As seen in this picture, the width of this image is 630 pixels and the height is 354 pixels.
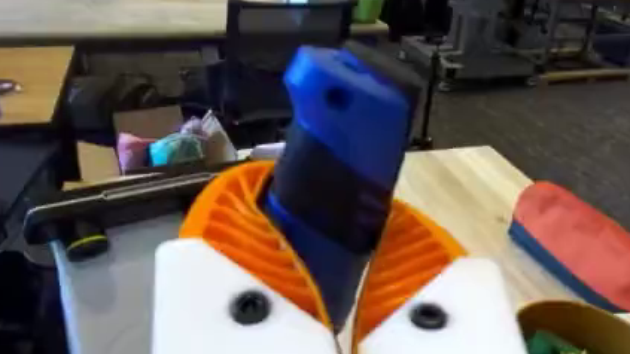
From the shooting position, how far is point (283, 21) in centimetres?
185.1

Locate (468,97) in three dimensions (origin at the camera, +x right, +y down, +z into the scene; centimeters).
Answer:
(112.1, -58.3, 391.9)

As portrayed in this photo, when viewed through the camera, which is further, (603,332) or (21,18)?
(21,18)

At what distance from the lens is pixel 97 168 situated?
108.7 centimetres

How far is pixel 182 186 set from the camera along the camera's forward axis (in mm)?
302

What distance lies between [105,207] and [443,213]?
646 mm

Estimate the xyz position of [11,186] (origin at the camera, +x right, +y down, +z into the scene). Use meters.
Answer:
(-0.480, 0.015, 0.885)

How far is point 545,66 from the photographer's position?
4370 millimetres

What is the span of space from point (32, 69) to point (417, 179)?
1.256 m

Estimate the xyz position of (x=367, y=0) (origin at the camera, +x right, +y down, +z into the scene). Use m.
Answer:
(0.235, -0.796, 2.426)

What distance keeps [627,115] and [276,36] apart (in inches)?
118.15

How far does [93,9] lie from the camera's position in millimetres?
2328

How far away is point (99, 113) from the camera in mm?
1743

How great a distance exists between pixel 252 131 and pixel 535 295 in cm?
145.5

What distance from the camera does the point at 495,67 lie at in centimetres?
406.7

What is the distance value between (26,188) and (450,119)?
9.871ft

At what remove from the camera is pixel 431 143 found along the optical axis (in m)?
3.137

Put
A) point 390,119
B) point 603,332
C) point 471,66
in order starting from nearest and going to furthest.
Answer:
point 390,119 → point 603,332 → point 471,66

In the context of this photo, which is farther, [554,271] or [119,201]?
[554,271]

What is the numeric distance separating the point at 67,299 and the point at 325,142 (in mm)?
199

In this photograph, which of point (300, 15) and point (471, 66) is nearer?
point (300, 15)

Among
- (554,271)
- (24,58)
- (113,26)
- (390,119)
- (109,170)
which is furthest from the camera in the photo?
(113,26)

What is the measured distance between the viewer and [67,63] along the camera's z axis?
169.2cm
